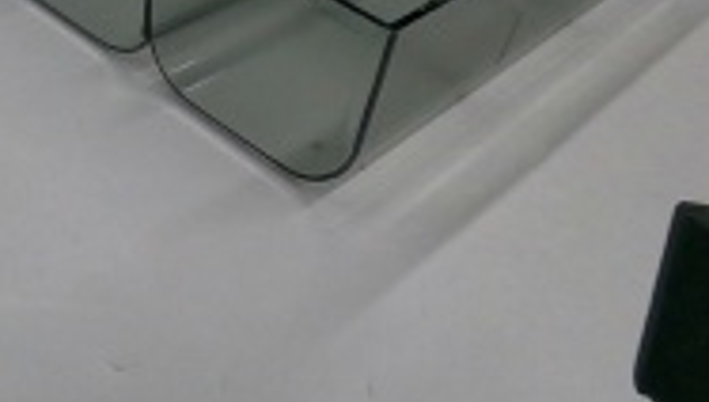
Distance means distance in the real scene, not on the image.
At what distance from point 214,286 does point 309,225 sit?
28mm

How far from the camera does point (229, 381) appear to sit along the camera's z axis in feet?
0.474

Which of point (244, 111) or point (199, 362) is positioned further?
point (244, 111)

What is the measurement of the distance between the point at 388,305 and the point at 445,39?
2.20 inches

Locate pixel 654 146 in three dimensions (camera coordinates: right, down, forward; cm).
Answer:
(7.4, -1.3, 23.0)

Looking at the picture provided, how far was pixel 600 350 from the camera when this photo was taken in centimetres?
17.3

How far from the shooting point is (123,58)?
0.674 ft

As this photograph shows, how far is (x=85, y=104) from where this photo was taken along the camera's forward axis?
0.190m

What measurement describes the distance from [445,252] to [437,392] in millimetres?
37

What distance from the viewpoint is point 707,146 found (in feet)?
0.771

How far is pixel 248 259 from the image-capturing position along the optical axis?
0.167m

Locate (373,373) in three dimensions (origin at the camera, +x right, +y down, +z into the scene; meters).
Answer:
(0.003, 0.032, 0.154)

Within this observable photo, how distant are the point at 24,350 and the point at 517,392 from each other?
0.300 ft

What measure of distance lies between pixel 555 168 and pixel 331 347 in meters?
0.084

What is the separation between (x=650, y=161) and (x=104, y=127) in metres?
0.135

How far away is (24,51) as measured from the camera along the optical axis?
0.653 ft

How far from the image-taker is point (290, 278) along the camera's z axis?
0.545 ft

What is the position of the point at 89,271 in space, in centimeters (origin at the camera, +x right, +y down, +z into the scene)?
(-5.2, 1.3, 15.4)

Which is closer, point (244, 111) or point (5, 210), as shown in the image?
point (5, 210)

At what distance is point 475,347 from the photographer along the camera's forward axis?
0.542ft
